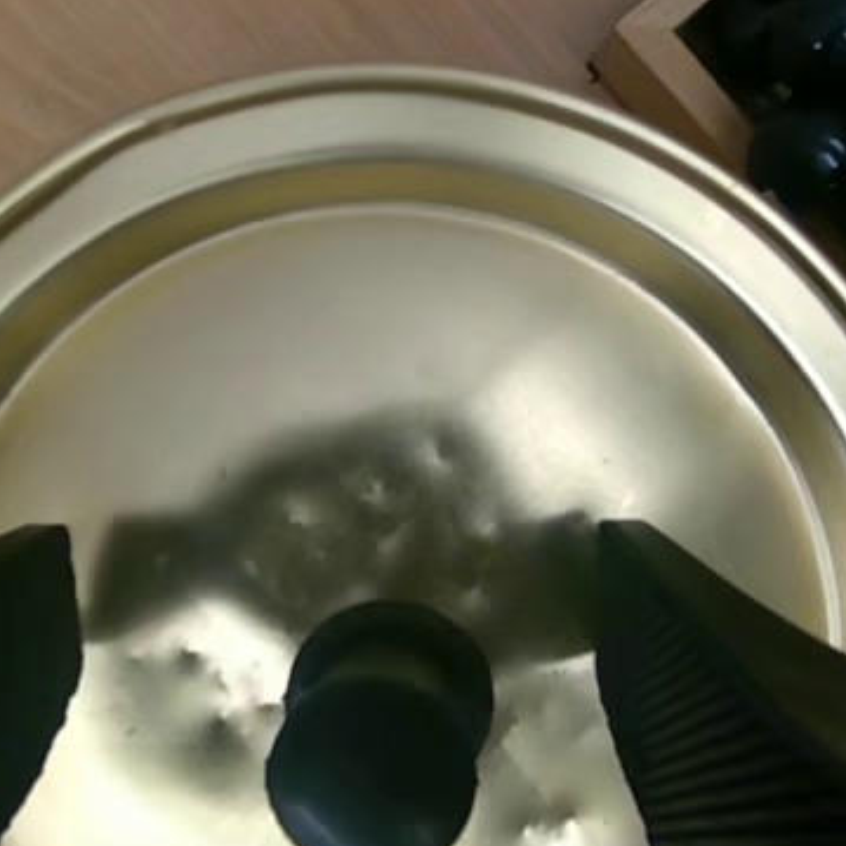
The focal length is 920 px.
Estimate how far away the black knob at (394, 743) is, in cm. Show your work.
True span ≈ 2.3 cm
Edges: (283, 714), (477, 765)
Span in pixels = √((477 − 283)² + (765 − 714)²) = 201 px
Depth = focal length × true span ÷ span in pixels = 920 × 2.3 ÷ 201 = 10.5 cm
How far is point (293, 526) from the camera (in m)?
0.127
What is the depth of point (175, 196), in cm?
12.7
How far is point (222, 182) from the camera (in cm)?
12.7
